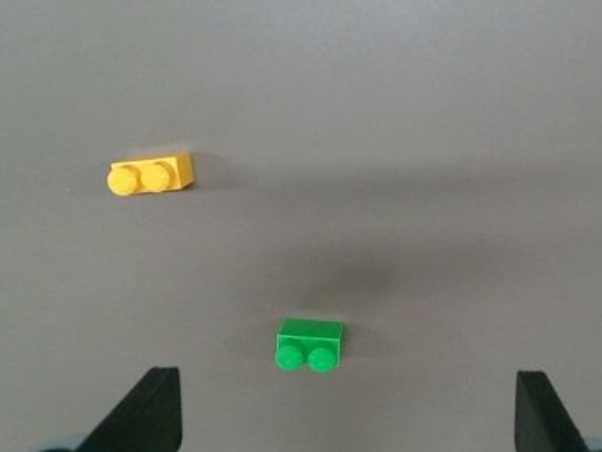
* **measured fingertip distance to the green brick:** 417 millimeters
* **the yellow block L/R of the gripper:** Left
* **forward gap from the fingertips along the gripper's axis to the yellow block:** 356 millimeters
